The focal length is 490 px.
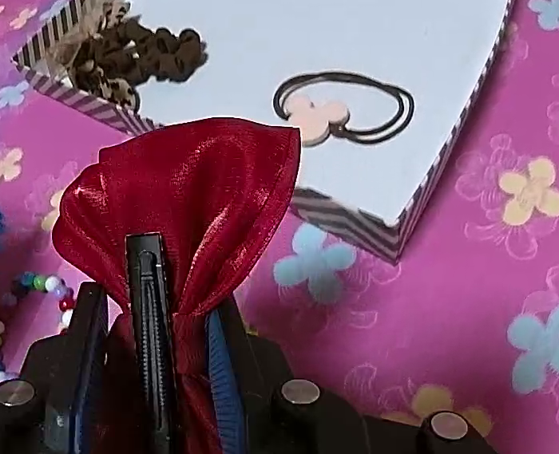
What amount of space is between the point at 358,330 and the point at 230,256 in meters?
0.119

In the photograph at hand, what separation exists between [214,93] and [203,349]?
0.766 ft

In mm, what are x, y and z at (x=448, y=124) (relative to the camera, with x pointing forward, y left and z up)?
(253, -94, 52)

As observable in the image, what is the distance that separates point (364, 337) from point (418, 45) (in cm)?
18.1

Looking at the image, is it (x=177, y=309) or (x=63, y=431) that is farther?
(x=177, y=309)

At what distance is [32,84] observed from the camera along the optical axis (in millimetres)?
353

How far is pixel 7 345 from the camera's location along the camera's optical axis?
0.802ft

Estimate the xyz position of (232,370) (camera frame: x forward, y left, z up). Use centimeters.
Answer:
(8.6, 0.7, -2.6)

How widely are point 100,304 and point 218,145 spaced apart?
1.89 inches

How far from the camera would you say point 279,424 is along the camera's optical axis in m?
0.078

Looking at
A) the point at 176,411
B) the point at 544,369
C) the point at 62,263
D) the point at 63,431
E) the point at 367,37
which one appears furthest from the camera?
the point at 367,37

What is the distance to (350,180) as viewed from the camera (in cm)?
25.1

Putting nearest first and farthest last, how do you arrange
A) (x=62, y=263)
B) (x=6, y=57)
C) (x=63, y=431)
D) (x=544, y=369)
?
(x=63, y=431)
(x=544, y=369)
(x=62, y=263)
(x=6, y=57)

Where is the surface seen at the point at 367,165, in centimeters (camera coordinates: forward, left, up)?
(25.3, -4.7, 3.1)

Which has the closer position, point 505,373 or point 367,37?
point 505,373

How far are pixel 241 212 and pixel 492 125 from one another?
192mm

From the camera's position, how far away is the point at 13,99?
0.372m

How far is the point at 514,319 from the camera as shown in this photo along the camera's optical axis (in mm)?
197

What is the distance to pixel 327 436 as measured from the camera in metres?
0.072

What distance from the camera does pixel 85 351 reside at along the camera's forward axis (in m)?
0.083

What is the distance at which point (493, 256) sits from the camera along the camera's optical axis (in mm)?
215

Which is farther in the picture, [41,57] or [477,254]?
[41,57]

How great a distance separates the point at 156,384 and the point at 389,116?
0.690 feet
